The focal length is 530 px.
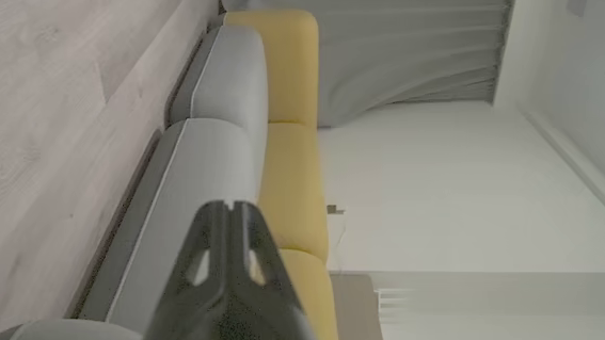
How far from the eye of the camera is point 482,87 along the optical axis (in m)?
4.16

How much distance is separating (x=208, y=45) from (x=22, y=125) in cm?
173.6

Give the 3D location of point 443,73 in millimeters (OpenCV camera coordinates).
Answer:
(1040, -734, 4036)

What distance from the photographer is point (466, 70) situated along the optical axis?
4.07 metres

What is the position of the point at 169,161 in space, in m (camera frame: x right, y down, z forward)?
(-0.429, -0.028, 1.635)

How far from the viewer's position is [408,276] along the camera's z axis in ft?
8.53

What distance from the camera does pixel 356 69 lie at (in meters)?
3.88

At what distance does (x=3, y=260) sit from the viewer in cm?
85.3

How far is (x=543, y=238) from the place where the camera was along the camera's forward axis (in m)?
2.90

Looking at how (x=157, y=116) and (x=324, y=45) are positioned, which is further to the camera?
(x=324, y=45)

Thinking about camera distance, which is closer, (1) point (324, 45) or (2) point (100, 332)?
(2) point (100, 332)

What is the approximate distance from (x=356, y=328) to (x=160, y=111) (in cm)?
122.1

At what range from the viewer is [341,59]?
3.84 metres

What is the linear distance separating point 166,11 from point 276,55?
1056mm

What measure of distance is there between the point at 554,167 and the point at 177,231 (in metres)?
2.92

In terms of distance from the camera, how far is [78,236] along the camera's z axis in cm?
117.3

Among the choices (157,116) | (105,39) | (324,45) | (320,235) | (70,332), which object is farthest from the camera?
(324,45)

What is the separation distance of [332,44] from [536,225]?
1796 mm

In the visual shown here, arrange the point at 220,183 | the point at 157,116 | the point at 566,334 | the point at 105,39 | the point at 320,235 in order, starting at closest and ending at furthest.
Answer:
the point at 105,39, the point at 220,183, the point at 157,116, the point at 320,235, the point at 566,334

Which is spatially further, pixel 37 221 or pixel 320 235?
pixel 320 235

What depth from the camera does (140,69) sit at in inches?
66.37

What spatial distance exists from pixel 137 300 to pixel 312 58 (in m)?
2.23

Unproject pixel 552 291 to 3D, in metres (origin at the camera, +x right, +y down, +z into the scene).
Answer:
(1.219, 0.598, 2.725)
